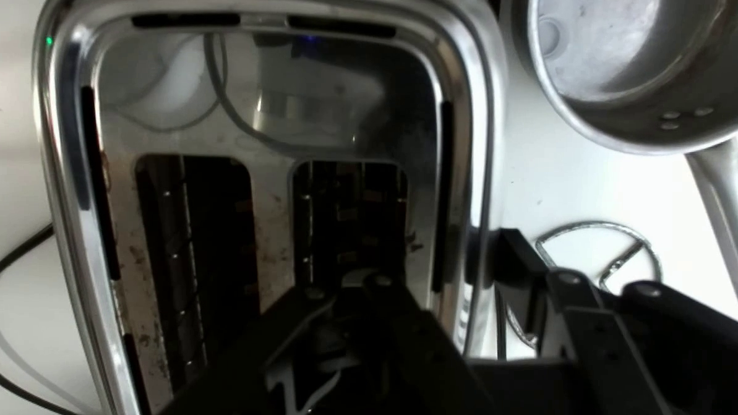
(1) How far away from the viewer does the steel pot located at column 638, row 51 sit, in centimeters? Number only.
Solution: 29.6
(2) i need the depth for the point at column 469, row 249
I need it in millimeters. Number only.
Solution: 147
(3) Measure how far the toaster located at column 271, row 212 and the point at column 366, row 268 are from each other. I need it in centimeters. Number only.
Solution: 4.7
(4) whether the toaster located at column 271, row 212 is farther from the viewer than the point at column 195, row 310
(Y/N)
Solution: N.
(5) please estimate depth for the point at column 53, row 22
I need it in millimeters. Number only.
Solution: 119
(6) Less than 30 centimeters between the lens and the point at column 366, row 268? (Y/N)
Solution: Y.
